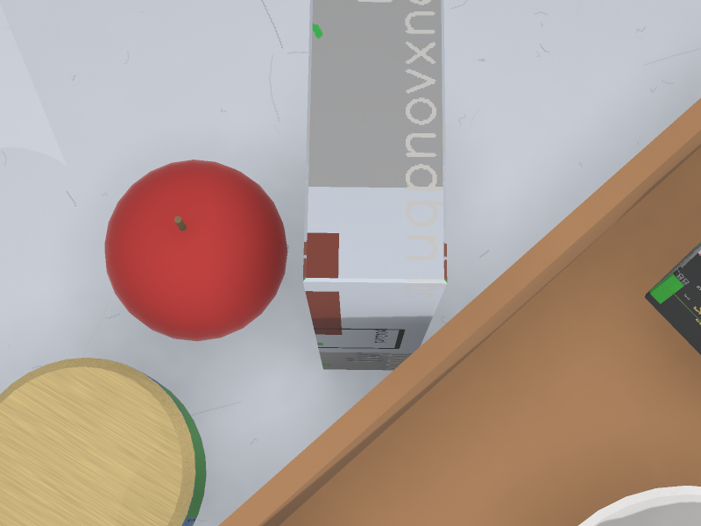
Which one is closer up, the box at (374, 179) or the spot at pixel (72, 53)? the box at (374, 179)
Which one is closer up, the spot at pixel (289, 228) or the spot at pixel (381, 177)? the spot at pixel (381, 177)
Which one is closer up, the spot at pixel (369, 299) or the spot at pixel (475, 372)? the spot at pixel (369, 299)
